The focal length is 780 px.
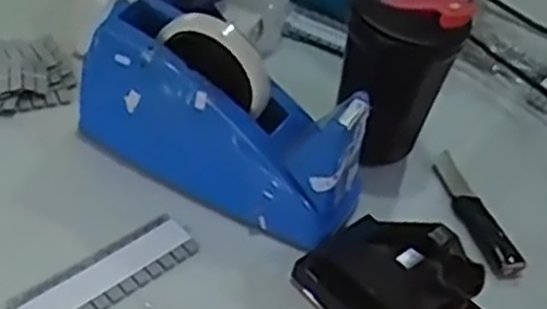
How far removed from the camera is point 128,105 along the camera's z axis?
55.0cm

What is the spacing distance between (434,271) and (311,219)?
0.339 ft

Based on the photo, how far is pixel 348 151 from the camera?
519 millimetres

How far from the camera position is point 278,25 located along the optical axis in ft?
2.311

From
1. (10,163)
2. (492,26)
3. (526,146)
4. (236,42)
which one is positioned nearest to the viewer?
(236,42)

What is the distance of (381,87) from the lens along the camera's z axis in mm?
555

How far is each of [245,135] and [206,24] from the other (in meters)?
0.079

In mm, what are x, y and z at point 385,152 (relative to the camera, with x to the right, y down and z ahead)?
(86, -1, 605)

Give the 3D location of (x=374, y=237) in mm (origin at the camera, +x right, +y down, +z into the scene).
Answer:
(66, 54, 521)

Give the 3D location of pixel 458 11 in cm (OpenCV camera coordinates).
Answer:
(12.4, -9.6, 52.6)

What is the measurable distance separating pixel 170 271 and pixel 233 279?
0.140ft

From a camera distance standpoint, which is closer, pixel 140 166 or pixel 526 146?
pixel 140 166

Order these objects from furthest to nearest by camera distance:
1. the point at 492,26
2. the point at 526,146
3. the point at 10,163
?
1. the point at 492,26
2. the point at 526,146
3. the point at 10,163

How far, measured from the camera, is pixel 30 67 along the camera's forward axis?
622mm

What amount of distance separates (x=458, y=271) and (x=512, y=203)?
0.183m

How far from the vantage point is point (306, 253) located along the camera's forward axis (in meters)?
0.530

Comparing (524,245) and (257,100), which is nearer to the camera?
(257,100)

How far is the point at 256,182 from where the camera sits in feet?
1.768

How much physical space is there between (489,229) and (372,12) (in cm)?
18.3

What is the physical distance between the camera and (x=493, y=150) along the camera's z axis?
25.41 inches

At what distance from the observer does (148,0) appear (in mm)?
551

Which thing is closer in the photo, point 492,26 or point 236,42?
point 236,42

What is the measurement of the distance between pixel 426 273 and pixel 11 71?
0.362m
